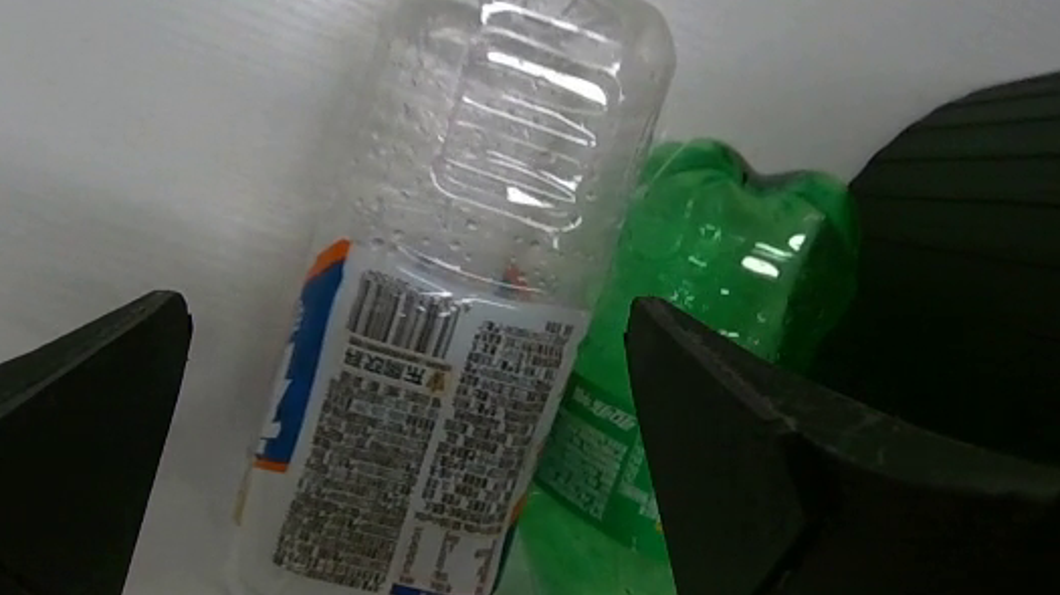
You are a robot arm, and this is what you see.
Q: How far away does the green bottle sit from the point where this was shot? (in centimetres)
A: 17.8 centimeters
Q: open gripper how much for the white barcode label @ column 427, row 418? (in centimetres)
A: 5.1 centimeters
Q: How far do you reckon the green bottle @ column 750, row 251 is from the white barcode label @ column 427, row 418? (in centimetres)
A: 8.2 centimeters
